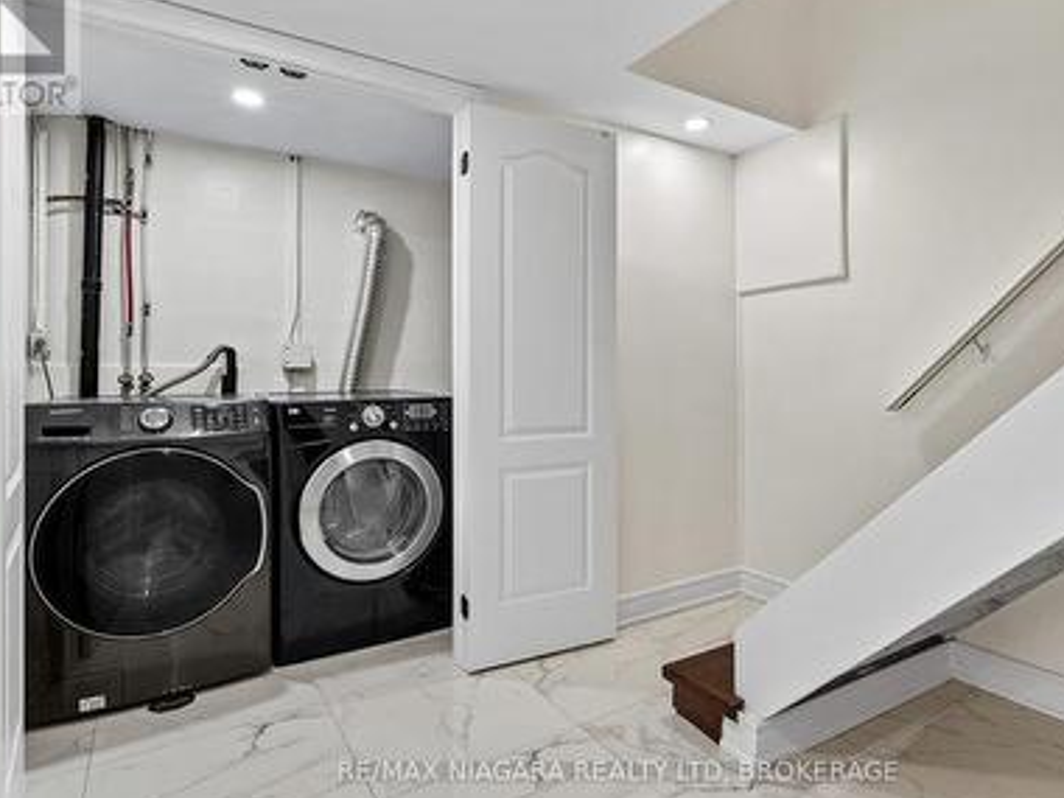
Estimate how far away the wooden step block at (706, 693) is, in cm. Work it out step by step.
Edge pixels: (687, 656), (717, 743)
Actual size ≈ 28.4 cm
Apparent size = sqrt((717 - 687)^2 + (743 - 656)^2) = 92 px
Focal length ≈ 650 px
Distance = focal length * actual size / apparent size = 650 * 28.4 / 92 = 200.7 cm
